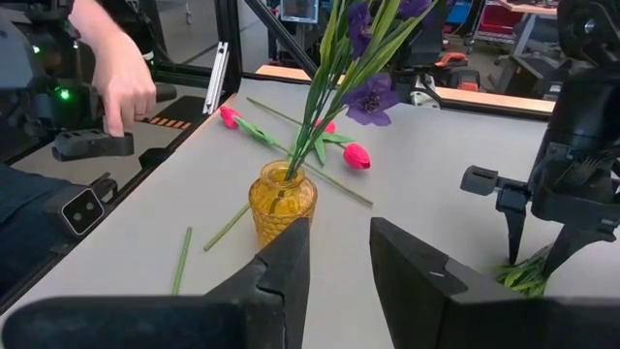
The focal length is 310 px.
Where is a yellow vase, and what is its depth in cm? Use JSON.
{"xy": [283, 199], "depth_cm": 31.4}
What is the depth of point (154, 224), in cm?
38.2
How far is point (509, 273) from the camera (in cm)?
33.9
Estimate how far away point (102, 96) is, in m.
0.321
